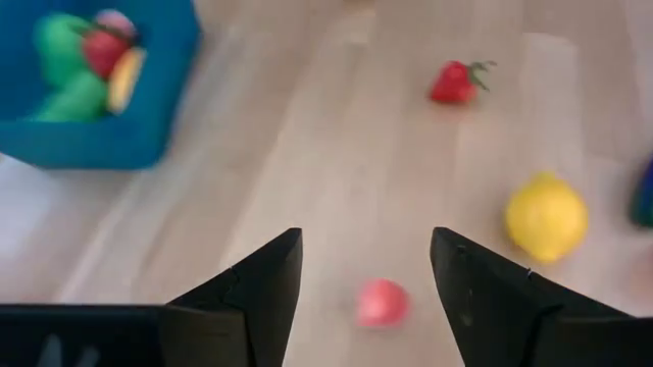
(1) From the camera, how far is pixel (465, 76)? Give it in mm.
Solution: 262 mm
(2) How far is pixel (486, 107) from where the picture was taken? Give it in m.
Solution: 0.278 m
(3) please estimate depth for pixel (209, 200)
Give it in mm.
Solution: 241 mm
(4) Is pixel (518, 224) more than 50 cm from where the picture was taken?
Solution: No
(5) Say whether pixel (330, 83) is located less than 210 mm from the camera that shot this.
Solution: No
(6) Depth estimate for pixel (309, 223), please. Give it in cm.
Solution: 23.2 cm
